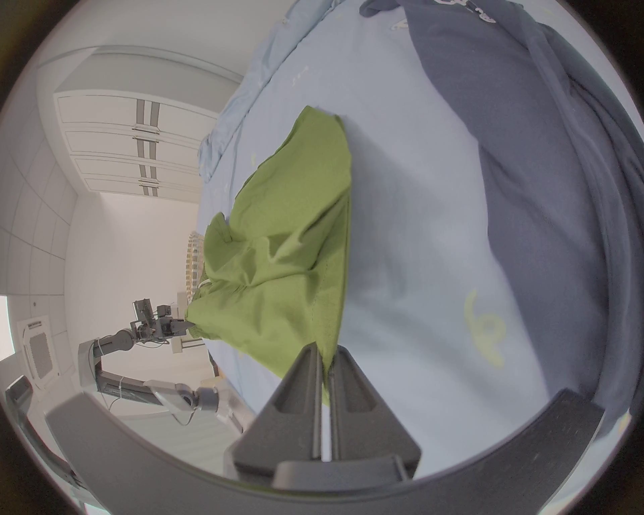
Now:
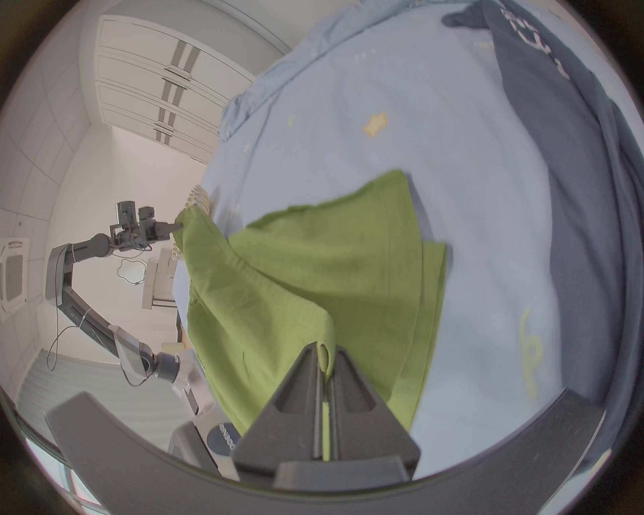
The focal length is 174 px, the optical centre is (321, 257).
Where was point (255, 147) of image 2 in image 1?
[232, 186]
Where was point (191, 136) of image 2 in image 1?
[176, 183]
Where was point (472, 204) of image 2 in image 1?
[399, 203]
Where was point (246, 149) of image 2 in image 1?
[226, 188]
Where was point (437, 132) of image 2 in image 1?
[362, 141]
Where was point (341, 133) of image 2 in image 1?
hidden
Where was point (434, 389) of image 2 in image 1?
[403, 371]
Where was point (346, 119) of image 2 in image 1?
hidden
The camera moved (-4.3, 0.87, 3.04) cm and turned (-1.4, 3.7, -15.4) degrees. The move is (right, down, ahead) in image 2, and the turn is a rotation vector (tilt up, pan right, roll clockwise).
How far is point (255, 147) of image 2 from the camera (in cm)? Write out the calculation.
Match in image 1: (232, 186)
Lens distortion: too large to triangulate
Depth by eye ≈ 38.5 cm
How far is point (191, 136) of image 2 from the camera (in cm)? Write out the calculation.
Match in image 1: (176, 183)
Lens distortion: too large to triangulate
Depth by eye ≈ 133.9 cm
